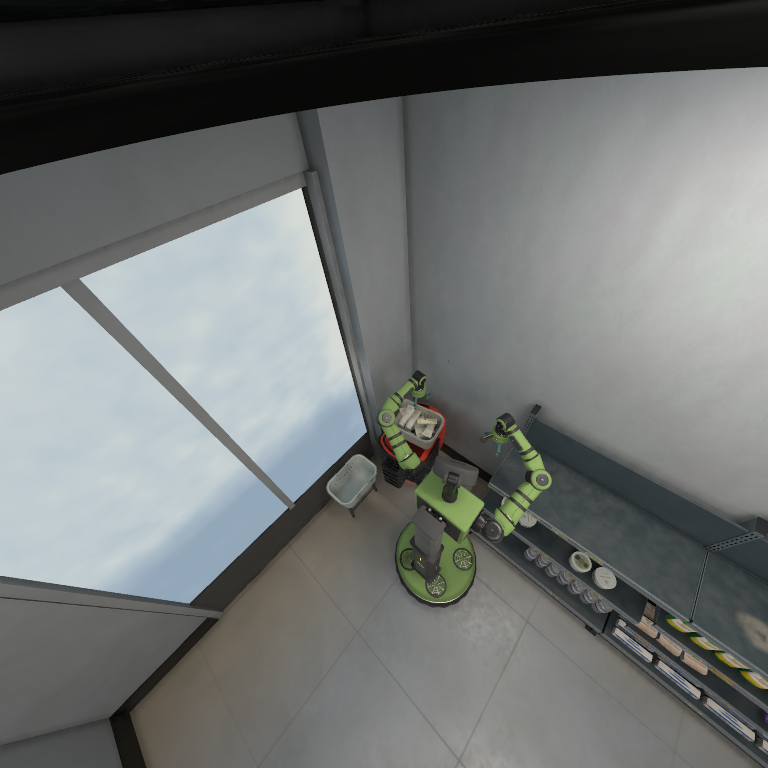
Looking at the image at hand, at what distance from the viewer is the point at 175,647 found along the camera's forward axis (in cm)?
192.5

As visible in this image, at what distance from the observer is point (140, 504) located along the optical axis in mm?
1309

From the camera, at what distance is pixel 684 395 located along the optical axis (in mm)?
1112

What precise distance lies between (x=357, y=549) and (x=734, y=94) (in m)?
2.763

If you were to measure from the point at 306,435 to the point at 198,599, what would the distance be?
1.236 meters

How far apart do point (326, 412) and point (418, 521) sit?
99.9 centimetres

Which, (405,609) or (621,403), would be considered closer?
(621,403)

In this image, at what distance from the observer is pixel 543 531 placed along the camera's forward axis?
5.941 ft

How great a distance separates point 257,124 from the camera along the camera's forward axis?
94.5cm

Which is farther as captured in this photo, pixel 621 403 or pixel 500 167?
pixel 621 403

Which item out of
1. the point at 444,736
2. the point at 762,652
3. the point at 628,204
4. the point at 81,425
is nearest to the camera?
the point at 628,204

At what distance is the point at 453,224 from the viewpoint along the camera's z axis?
1324mm

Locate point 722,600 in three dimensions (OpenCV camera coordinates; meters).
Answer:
(1.421, 0.909, 1.251)

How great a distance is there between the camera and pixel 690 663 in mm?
1468

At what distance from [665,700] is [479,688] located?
1.031 meters

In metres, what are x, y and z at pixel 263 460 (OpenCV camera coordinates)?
(-0.715, 0.454, 1.768)

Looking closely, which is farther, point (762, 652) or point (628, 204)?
point (762, 652)

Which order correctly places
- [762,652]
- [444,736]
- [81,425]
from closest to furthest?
[81,425] → [762,652] → [444,736]

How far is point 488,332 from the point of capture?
156.5cm

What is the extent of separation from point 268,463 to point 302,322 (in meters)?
0.902

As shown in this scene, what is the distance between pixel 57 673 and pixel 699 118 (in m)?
3.043

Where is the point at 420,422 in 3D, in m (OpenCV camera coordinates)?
(0.258, 0.272, 2.105)

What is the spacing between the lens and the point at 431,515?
1269 mm
